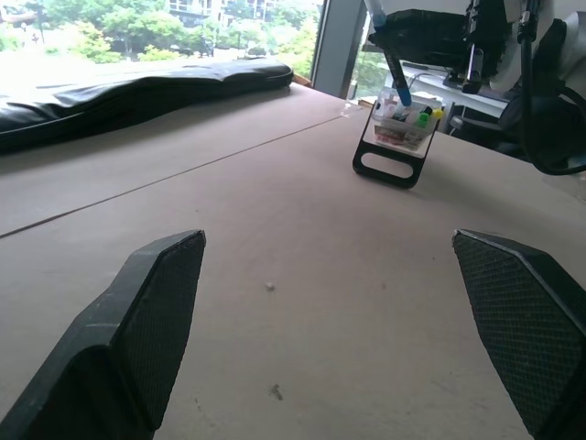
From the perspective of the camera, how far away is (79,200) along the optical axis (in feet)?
0.90

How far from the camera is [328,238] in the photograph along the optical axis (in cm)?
28.5

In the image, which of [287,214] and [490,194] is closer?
[287,214]

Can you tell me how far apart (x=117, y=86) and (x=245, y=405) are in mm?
341

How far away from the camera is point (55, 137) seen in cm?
32.1

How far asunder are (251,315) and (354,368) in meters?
0.06

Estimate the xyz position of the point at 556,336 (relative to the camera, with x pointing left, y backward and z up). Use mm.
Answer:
(-46, -63, -19)

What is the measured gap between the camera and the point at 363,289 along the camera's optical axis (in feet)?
0.79

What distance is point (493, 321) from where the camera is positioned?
0.268 feet

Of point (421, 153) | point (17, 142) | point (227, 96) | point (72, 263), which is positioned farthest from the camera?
point (227, 96)

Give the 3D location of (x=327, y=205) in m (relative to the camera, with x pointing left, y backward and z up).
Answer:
(-0.031, -0.329, 0.017)

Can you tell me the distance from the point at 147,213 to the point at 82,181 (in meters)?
0.07

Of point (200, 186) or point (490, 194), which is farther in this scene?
point (490, 194)

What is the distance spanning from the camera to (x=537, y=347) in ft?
0.22

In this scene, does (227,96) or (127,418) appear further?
(227,96)

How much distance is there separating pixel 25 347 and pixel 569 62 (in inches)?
16.15

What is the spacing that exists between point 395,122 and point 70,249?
30.1 cm

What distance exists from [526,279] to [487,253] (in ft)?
0.05

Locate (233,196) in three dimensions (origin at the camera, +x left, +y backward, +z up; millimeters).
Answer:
(51, -317, 25)

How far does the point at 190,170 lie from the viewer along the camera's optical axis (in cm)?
34.3

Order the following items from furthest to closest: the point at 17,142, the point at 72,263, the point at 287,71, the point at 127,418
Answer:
the point at 287,71, the point at 17,142, the point at 72,263, the point at 127,418

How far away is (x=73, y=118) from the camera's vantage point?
328 mm

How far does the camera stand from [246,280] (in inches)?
9.09
